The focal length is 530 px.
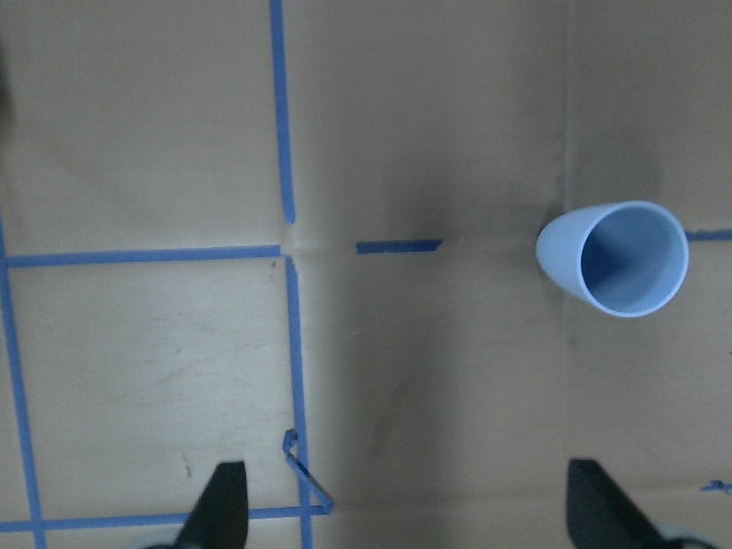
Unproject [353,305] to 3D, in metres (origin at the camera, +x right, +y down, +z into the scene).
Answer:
(-0.015, 0.028, 0.456)

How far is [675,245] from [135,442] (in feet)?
1.51

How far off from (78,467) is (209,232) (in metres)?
0.24

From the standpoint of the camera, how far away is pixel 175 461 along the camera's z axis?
1.538 feet

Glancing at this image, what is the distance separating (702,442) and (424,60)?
428 mm

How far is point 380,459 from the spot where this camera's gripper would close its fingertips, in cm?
33.5

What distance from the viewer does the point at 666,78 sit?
44.0 centimetres

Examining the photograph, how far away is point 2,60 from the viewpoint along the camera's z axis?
16.27 inches

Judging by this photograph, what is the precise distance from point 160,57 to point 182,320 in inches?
8.43

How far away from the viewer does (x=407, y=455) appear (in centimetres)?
47.8

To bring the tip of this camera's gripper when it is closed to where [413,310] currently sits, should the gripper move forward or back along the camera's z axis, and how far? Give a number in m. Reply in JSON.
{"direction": "forward", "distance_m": 0.298}

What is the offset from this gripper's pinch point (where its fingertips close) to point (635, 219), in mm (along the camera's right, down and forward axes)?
(178, -98, 219)

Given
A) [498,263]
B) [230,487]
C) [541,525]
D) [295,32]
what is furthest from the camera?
[541,525]

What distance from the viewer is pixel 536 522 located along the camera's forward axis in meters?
0.49

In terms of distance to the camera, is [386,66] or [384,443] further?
[384,443]

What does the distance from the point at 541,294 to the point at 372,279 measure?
0.15m

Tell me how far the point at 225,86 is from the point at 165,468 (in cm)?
33.3

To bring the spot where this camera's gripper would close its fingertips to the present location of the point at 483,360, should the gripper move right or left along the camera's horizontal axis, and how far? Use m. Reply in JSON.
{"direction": "right", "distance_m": 0.088}

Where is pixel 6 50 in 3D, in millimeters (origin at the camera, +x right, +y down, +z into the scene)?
(-286, -175, 412)

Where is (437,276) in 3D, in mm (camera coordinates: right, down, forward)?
(57, 2, 456)

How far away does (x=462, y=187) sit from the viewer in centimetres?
44.5

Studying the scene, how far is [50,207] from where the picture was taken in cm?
43.2

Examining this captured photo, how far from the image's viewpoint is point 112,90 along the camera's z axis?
16.58 inches

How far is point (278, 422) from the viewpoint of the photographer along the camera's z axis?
0.47 metres

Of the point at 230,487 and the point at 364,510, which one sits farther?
the point at 364,510

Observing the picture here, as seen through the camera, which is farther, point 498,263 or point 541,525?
point 541,525

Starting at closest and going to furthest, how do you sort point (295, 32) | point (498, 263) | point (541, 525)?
1. point (295, 32)
2. point (498, 263)
3. point (541, 525)
